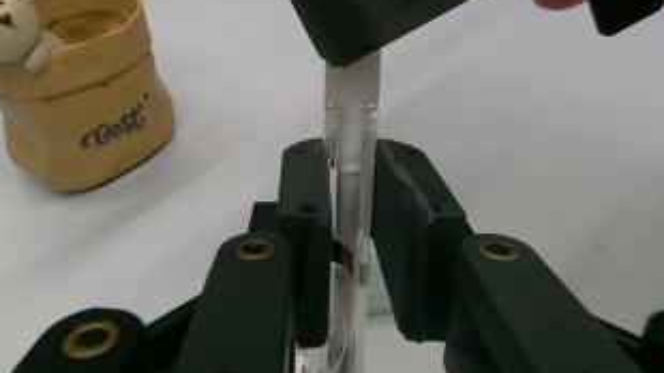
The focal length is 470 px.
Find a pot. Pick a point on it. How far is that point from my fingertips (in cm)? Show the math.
Where the fingertips would meet: at (356, 207), depth ~ 11.4 cm
Pot: at (82, 93), depth ~ 20.5 cm
Forward = object depth - fingertip depth = 20.5 - 11.4 = 9.1 cm
Right of the fingertips ~ -11.4 cm
Down from the fingertips ~ -4.4 cm
Distance = sqrt(forward**2 + right**2 + down**2) = sqrt(9.1**2 + (-11.4)**2 + (-4.4)**2) = 15.2 cm
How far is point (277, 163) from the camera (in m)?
0.25
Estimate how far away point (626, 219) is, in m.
0.23
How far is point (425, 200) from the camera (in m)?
0.08
